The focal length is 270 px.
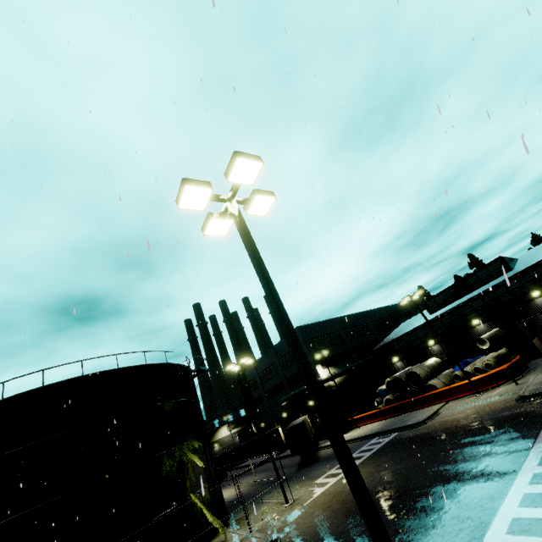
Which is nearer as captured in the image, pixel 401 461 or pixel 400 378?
pixel 401 461

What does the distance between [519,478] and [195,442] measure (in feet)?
62.7

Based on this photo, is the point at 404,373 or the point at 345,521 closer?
the point at 345,521

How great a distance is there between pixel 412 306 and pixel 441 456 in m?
51.2

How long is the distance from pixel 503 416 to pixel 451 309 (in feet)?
60.3

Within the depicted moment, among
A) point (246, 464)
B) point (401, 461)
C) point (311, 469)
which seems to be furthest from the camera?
point (246, 464)

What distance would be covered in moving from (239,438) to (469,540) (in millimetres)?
58793

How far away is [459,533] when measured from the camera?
871 cm

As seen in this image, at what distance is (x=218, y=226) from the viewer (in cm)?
715

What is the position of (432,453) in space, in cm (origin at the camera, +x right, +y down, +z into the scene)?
(957, 1083, 1608)

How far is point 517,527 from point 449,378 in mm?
25162

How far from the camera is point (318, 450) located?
106ft

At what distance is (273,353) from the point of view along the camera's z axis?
46812 mm

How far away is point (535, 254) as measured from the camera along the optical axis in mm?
30734

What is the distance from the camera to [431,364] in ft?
103

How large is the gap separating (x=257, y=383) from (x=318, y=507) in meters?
37.2

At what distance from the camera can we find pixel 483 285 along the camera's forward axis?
108 feet

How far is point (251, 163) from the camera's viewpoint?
230 inches

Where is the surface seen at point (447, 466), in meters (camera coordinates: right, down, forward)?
(8.88, 9.82, 13.63)

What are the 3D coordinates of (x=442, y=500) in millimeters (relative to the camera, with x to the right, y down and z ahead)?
(6907, 9260, 10914)

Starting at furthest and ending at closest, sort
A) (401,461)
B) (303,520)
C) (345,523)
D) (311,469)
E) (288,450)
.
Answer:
1. (288,450)
2. (311,469)
3. (401,461)
4. (303,520)
5. (345,523)

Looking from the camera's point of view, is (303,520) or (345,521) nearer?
(345,521)

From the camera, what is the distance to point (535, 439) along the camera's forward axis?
1231cm
